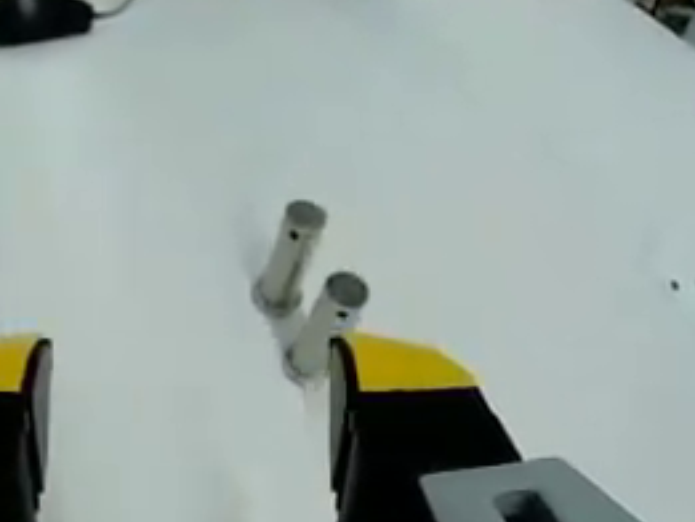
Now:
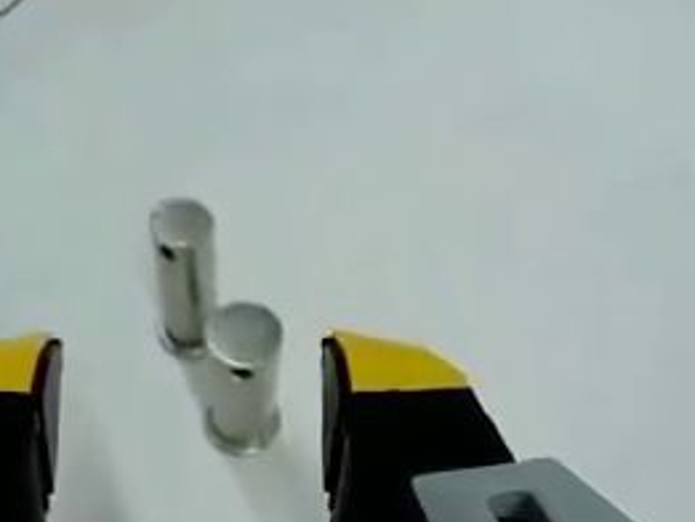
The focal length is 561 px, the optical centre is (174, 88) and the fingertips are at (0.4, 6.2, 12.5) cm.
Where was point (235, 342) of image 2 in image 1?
[343, 294]
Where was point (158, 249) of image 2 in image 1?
[286, 232]
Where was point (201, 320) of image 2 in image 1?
[292, 288]
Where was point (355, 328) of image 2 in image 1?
[368, 330]
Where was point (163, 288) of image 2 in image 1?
[273, 262]
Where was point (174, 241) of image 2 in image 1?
[299, 228]
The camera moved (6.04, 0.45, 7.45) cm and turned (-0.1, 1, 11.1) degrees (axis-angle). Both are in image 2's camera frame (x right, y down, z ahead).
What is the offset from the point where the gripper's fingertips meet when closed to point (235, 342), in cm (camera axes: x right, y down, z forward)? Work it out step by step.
Same point in image 1: (343, 294)
Lens distortion: too large to triangulate
Depth ~ 12.5 cm
Right of the camera ~ 1.5 cm
Down from the camera ~ 6.1 cm
From the fingertips = (right, down, depth) - fingertips = (1.5, 6.1, 12.5) - (0.4, 6.2, 12.5) = (1.1, -0.1, 0.0) cm
Between the fingers? yes
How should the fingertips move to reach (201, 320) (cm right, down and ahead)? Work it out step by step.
Same point in image 1: (292, 288)
Lens distortion: too large to triangulate
Depth ~ 17.8 cm
Right of the camera ~ 0.9 cm
Down from the camera ~ 7.9 cm
From the fingertips = (right, down, depth) - fingertips = (0.9, 7.9, 17.8) - (0.4, 6.2, 12.5) = (0.5, 1.7, 5.3) cm
Between the fingers? no
